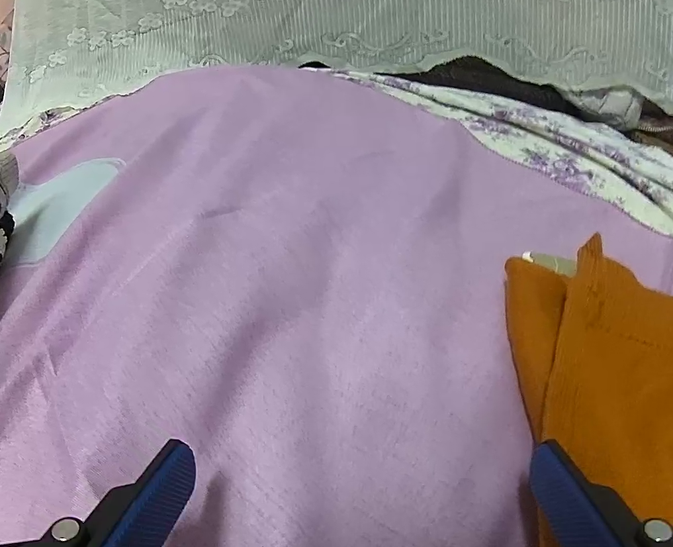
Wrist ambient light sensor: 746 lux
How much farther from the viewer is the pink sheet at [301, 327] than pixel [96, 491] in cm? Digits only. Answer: 6.9
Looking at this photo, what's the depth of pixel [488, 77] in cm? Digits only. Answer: 49.6
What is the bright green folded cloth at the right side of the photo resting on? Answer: The cloth there is orange-brown, not green; it's on a bedspread.
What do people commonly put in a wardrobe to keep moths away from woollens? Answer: Cedar blocks or mothballs
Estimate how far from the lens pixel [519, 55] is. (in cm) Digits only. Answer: 46.1
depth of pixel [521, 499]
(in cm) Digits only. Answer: 11.3
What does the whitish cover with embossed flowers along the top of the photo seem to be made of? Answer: It seems to be made of a thin, textured fabric.
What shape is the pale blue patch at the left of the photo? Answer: Rounded, like a blob
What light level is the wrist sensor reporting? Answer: 746 lux
